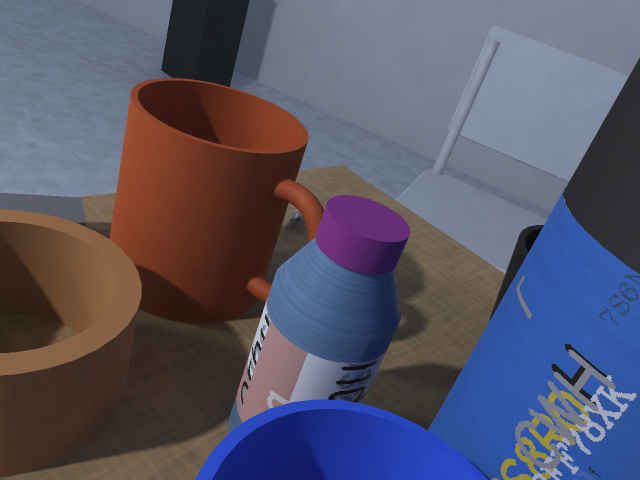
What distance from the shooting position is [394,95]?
3.135 m

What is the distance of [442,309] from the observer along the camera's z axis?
37.1cm

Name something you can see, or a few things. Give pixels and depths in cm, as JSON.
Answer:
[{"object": "bottle", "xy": [327, 312], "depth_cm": 19.0}]

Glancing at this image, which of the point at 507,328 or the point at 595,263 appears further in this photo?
the point at 507,328

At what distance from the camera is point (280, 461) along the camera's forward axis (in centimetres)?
14.2

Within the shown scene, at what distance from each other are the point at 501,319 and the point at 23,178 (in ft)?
6.269

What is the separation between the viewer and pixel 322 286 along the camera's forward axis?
7.54 inches

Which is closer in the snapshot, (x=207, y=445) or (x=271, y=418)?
(x=271, y=418)

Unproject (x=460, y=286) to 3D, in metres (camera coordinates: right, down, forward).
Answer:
(0.098, 0.032, 0.404)

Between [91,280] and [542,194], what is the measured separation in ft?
9.983

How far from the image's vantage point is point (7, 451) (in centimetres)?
18.9

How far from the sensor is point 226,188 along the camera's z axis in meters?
0.252

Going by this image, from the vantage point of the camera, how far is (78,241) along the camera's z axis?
23.9 centimetres

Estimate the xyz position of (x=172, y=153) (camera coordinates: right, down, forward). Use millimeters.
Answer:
(-62, -37, 245)

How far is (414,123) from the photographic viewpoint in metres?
3.144

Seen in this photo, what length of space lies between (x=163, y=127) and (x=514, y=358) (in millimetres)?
170

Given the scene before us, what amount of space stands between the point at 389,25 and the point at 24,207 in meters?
2.979

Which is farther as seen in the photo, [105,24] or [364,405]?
[105,24]
